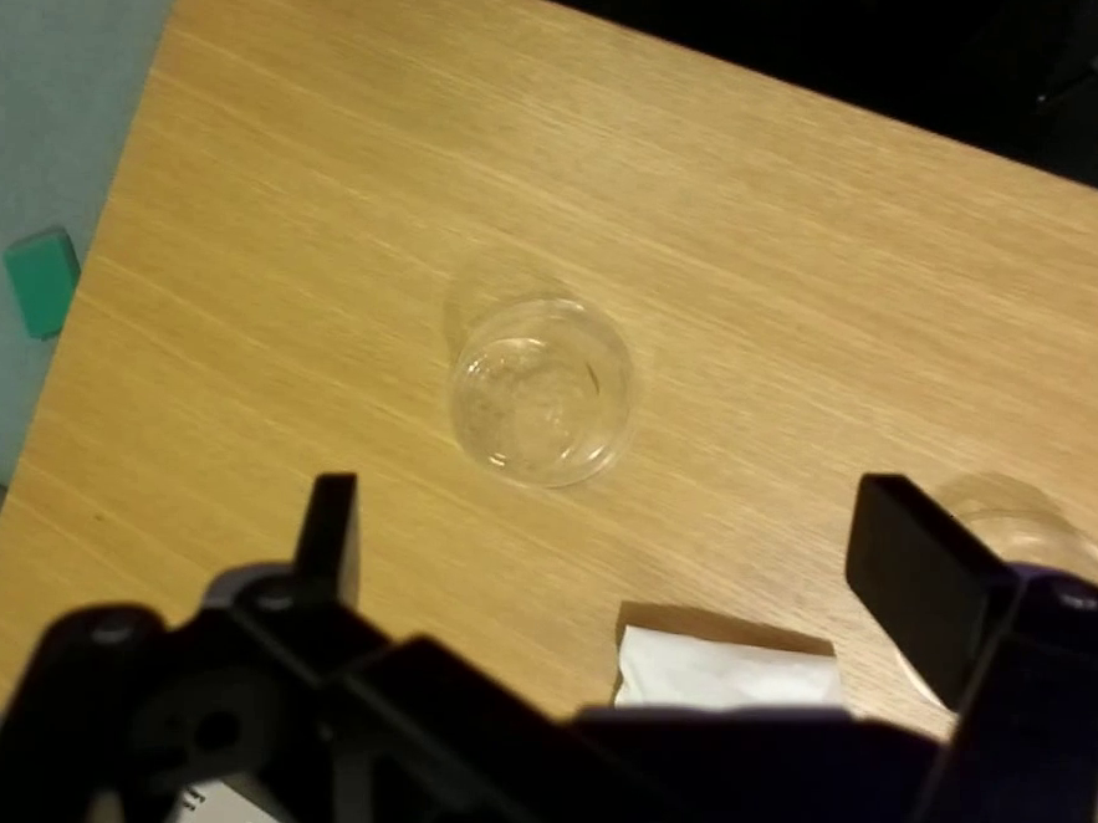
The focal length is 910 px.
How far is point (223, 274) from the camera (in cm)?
48.8
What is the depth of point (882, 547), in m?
0.148
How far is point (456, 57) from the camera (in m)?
0.440
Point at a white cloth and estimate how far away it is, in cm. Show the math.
Pixel: (685, 671)
Edges: (620, 666), (840, 677)
Span in the image = sqrt((840 - 620)^2 + (677 - 666)^2) = 220 px
Real span ≈ 9.4 cm
Distance from the camera = focal length * real span / span in the image = 910 * 9.4 / 220 = 38.9 cm
